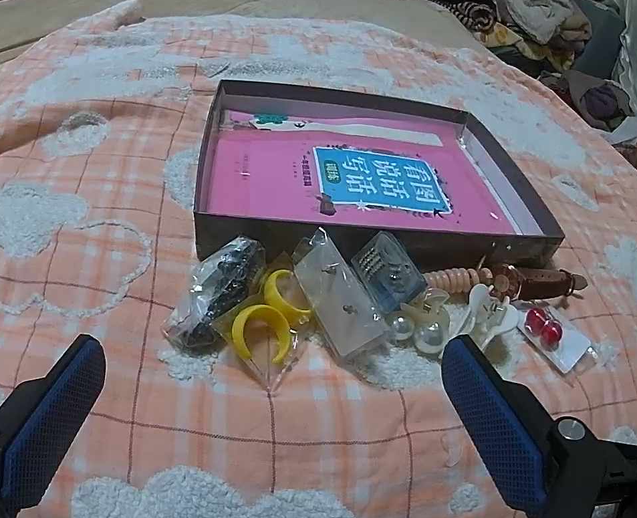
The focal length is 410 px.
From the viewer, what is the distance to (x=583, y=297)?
0.321 meters

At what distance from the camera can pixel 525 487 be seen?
6.6 cm

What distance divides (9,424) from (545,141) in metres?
0.683

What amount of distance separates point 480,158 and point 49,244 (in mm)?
440

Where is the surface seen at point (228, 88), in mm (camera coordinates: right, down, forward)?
(-94, -184, 411)

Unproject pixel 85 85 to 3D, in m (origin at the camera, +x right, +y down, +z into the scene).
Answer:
(-0.296, -0.221, 0.433)

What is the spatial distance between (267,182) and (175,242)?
103 millimetres

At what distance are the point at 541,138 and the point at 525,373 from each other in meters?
0.448

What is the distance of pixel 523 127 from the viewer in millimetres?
579

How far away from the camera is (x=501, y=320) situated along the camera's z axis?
255mm

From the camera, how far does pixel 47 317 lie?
219 mm

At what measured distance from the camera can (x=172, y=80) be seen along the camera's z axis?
458 mm

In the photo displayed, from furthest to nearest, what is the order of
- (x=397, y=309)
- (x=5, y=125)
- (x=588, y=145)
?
(x=588, y=145)
(x=5, y=125)
(x=397, y=309)

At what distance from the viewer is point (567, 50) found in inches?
59.25

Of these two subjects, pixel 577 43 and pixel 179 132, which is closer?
pixel 179 132

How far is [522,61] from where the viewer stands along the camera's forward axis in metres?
1.550

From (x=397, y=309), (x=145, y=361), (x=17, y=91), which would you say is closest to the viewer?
(x=145, y=361)

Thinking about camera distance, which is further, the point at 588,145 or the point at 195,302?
the point at 588,145

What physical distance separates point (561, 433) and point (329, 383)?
17.5 cm

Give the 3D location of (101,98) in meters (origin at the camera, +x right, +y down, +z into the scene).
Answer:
(-0.226, -0.168, 0.366)

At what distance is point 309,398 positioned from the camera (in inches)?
8.90

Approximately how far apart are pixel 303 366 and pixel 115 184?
217mm
